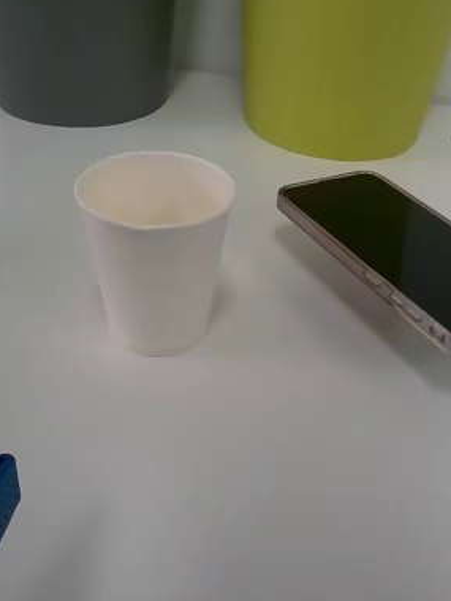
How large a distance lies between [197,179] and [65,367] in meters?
0.112

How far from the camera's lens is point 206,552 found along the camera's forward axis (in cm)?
23.2

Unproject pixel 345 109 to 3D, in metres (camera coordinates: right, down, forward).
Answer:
(0.095, -0.150, 0.480)

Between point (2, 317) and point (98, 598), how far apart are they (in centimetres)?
16.5

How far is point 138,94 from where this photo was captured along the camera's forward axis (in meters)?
0.537

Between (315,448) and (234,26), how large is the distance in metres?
0.489

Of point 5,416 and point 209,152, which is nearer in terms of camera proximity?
point 5,416

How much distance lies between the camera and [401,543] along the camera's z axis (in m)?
0.238

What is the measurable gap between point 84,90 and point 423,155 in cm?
29.0

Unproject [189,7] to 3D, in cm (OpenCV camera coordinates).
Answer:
(-3.7, -29.7, 61.9)

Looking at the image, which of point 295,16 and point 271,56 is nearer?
point 295,16

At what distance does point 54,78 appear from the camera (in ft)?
1.637

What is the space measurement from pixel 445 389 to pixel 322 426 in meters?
0.070

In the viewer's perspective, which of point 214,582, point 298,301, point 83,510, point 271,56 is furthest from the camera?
point 271,56

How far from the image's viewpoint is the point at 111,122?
1.757 feet

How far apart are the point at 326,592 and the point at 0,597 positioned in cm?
11.3

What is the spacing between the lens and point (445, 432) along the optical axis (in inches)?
11.12

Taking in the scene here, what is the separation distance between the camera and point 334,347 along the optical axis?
1.065 feet

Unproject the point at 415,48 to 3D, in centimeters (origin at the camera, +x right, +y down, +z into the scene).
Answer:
(14.3, -19.0, 45.5)

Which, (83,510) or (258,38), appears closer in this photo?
(83,510)

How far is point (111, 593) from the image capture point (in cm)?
21.8

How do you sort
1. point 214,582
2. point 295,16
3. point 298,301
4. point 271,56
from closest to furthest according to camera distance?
point 214,582
point 298,301
point 295,16
point 271,56

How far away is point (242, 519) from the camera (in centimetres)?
24.4
